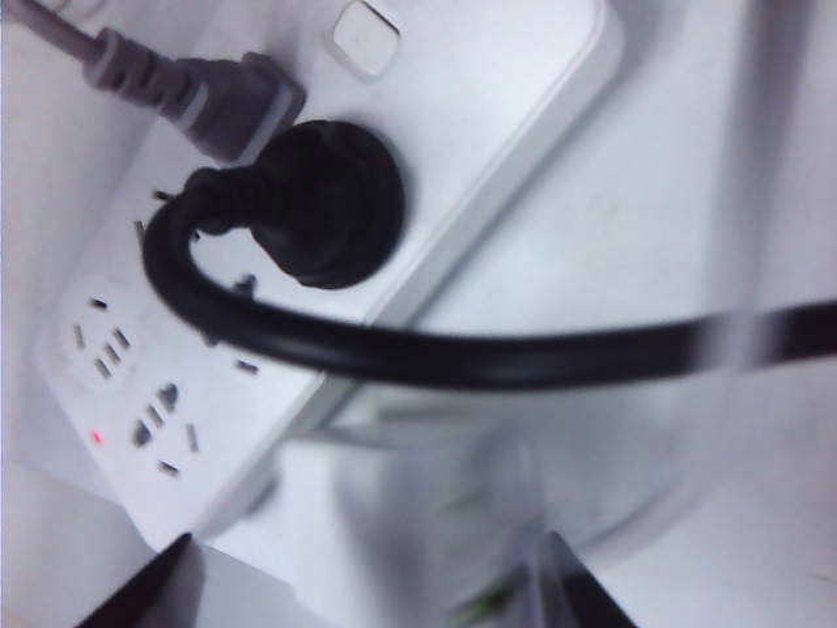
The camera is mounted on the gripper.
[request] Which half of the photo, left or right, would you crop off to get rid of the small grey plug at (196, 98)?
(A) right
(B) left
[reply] B
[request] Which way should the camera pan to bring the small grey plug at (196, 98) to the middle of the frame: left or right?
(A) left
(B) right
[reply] A
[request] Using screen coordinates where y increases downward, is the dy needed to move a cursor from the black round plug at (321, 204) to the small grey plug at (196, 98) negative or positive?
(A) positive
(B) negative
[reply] B
